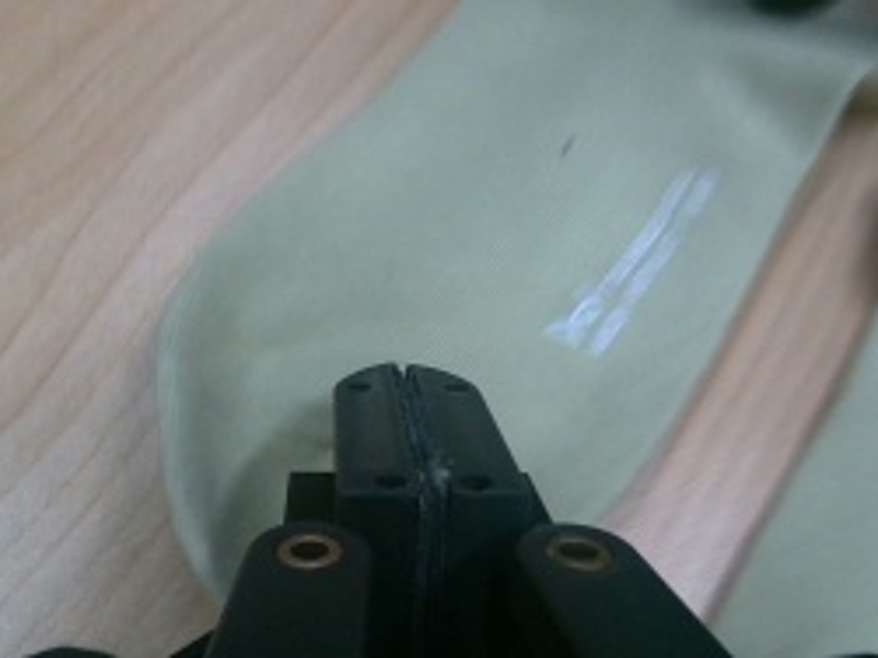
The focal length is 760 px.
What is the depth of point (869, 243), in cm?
14.2
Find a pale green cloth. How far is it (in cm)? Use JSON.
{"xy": [515, 236], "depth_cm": 13.7}
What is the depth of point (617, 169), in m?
0.146
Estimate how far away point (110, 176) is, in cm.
13.8
